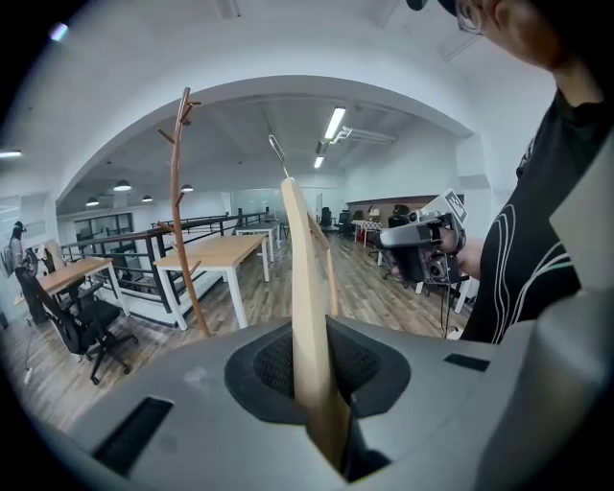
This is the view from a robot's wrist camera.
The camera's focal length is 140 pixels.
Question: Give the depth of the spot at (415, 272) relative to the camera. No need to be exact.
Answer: 0.2 metres.

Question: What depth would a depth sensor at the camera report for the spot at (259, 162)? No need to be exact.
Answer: 5.0 metres.

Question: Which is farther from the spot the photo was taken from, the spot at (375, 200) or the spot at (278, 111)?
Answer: The spot at (375, 200).

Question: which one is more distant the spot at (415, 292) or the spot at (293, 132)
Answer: The spot at (293, 132).

